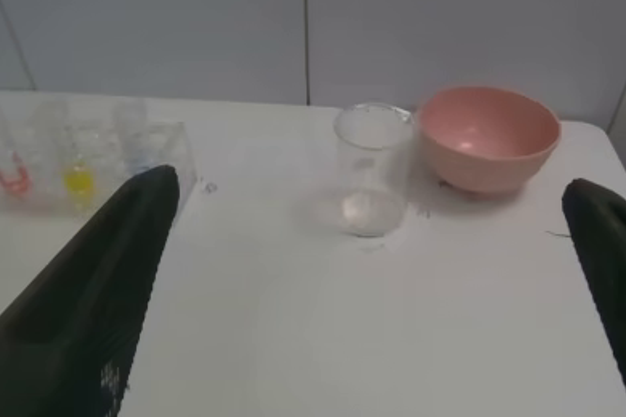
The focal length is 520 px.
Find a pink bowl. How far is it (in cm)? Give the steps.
Position in the image: (488, 129)
Endpoints: (421, 140), (557, 140)
Size in the image = 557 - 421 = 136 px
Physical size ≈ 14.6 cm
Depth = focal length · physical size / size in the image = 520 · 14.6 / 136 = 55.8 cm
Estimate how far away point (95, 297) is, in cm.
8.0
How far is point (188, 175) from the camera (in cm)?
57.8
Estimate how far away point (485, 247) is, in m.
0.51
